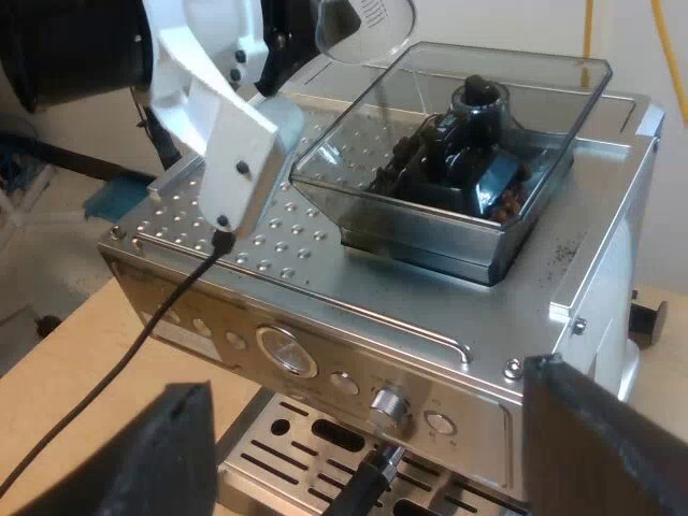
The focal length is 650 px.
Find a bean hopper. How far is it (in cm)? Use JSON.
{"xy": [445, 237], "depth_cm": 34.0}
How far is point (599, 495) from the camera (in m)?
0.088
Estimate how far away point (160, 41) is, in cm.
26.8
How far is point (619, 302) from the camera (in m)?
0.464
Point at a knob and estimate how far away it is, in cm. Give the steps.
Location: (388, 407)
Endpoints: (372, 403), (401, 418)
Size in the image = √((401 − 372)² + (418 − 403)²) = 33 px
Actual size ≈ 1.9 cm
Distance from the camera = focal length × actual size ÷ size in the image = 650 × 1.9 ÷ 33 = 37.4 cm
